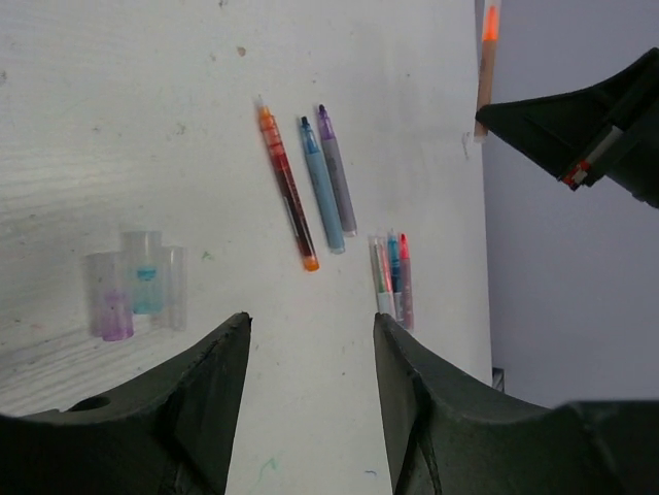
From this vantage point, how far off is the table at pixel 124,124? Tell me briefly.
The table at pixel 124,124 has a depth from the camera of 18.2 centimeters.
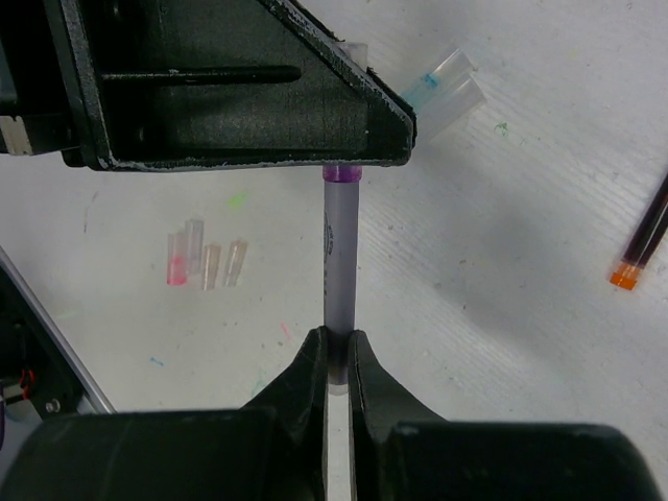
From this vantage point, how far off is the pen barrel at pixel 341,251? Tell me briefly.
The pen barrel at pixel 341,251 has a depth from the camera of 12.7 centimeters.
